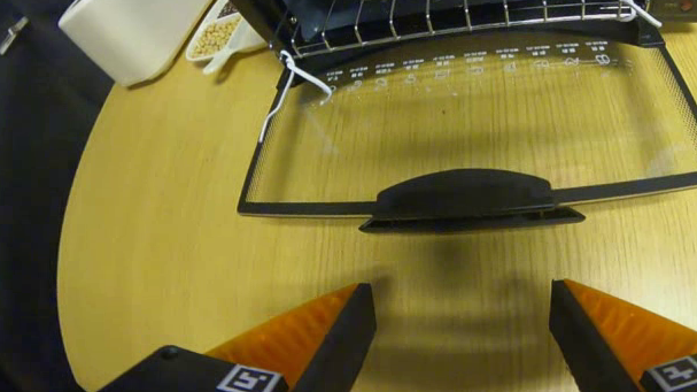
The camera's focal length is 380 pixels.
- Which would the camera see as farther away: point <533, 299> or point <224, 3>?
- point <224, 3>
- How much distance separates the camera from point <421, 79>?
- around 9.9 inches
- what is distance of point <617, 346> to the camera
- around 3.2 inches
